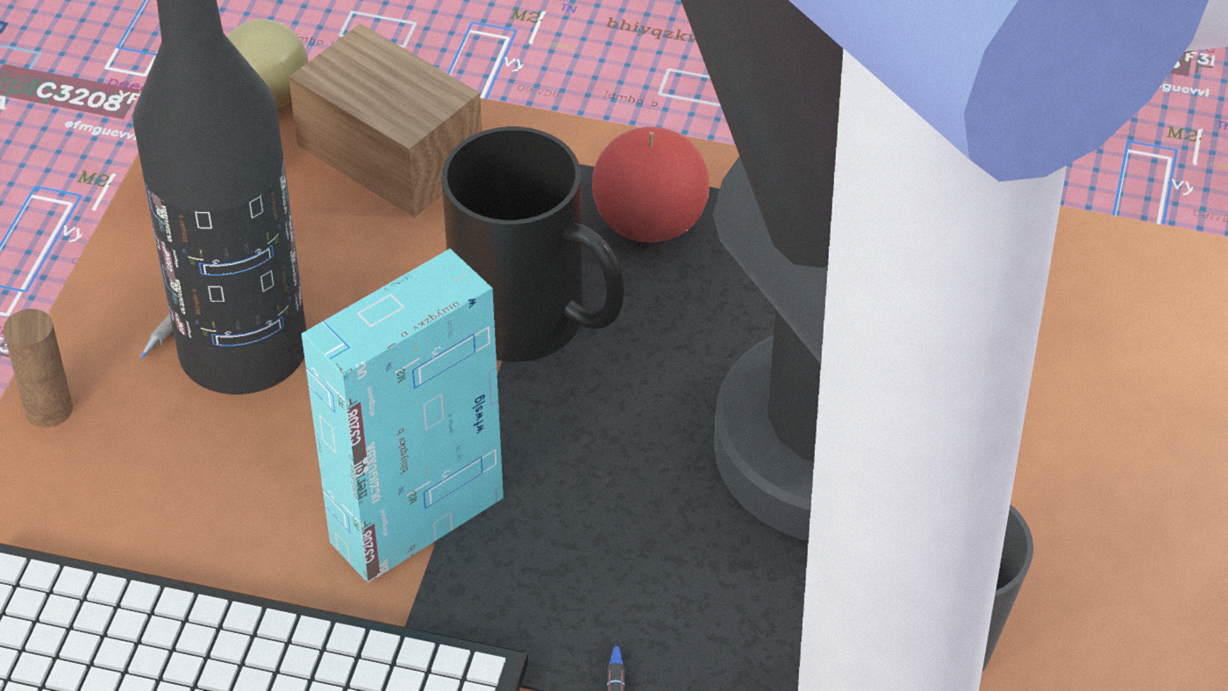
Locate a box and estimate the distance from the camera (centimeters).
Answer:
[406,413], 130.7 centimeters

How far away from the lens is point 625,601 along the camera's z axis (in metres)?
1.373

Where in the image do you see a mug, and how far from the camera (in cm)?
[529,248], 141.6 cm

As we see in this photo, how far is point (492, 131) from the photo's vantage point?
144.8cm

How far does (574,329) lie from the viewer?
4.903ft

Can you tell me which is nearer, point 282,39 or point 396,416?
point 396,416

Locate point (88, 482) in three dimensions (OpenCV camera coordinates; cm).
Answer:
(-29.4, 7.7, 143.0)

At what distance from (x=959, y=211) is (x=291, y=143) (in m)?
0.861

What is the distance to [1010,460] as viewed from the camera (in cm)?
93.9

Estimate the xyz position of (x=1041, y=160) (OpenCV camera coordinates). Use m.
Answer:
(0.129, -0.056, 0.775)

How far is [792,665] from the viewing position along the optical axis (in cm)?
134.6

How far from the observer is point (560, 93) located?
269.4 centimetres

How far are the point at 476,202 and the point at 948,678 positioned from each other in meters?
0.549

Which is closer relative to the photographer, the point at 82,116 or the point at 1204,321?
the point at 1204,321

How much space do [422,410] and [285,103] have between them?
36.8 cm

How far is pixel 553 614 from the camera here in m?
1.367

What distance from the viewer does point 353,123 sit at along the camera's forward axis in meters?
1.547

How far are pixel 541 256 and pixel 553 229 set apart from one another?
0.019 meters

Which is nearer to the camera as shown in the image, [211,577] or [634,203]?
[211,577]
